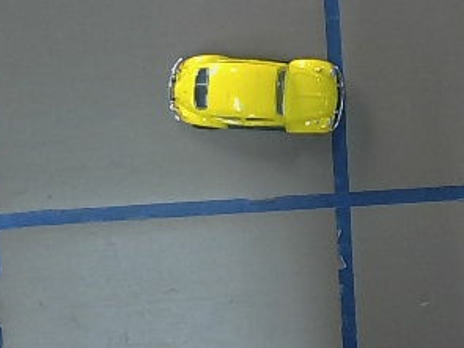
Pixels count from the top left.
> Could you tell me the width of the car located at (219, 92)?
0.042 meters
> Length of the car located at (219, 92) (longest side)?
0.112 meters
> Depth reading at the car located at (219, 92)?
0.454 meters
